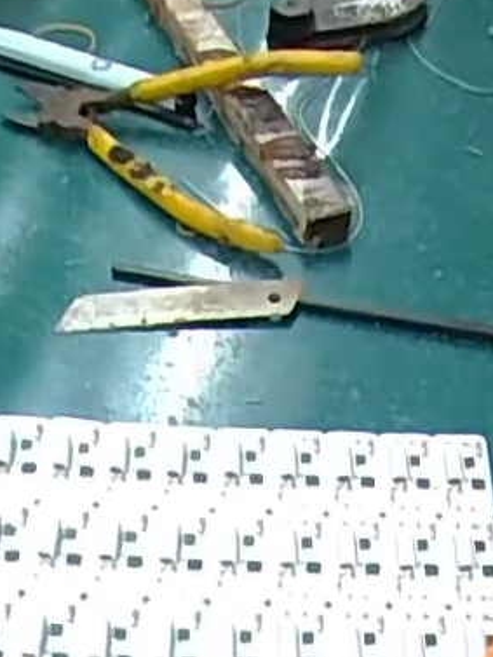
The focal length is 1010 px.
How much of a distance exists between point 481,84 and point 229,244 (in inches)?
6.71

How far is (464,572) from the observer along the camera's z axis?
1.081 feet

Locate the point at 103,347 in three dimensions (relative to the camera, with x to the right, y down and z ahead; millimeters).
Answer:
(-54, 8, 393)

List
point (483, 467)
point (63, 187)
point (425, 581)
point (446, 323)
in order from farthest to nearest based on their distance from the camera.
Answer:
point (63, 187) → point (446, 323) → point (483, 467) → point (425, 581)

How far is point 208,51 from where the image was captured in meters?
0.489

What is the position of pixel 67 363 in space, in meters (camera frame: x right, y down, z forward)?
(-0.067, 0.014, 0.387)

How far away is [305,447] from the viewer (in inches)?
14.31

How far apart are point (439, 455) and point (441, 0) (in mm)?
290

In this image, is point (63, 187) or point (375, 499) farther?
point (63, 187)

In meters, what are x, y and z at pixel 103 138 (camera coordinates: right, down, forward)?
(-0.061, -0.081, 0.453)

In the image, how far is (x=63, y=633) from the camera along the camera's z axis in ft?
1.027

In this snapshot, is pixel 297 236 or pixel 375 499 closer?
pixel 375 499

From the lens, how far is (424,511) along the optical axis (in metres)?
0.347

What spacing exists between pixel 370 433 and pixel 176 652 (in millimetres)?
109

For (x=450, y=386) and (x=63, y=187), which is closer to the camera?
(x=450, y=386)

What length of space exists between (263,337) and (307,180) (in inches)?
2.93

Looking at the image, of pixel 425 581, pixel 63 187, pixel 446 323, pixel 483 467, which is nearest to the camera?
pixel 425 581

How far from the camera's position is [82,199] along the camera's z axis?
445 millimetres

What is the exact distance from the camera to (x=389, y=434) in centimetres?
36.7

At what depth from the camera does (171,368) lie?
1.266ft

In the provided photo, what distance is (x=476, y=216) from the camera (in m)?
0.446

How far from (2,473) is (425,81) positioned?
0.287m

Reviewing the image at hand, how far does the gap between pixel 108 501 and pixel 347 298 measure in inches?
5.11
